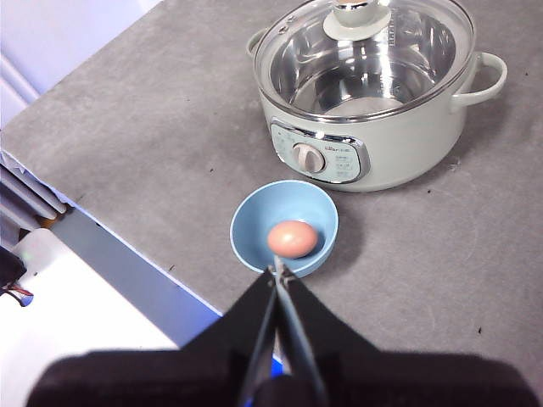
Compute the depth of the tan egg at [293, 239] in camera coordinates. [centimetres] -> 42.1 centimetres
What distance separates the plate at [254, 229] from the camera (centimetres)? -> 45.0 centimetres
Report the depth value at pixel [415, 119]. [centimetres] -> 37.0 centimetres
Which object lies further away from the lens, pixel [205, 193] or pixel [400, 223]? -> pixel [205, 193]
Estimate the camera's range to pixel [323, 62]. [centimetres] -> 50.6 centimetres
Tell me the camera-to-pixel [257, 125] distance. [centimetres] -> 59.0 centimetres
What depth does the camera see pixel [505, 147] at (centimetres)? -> 46.7 centimetres
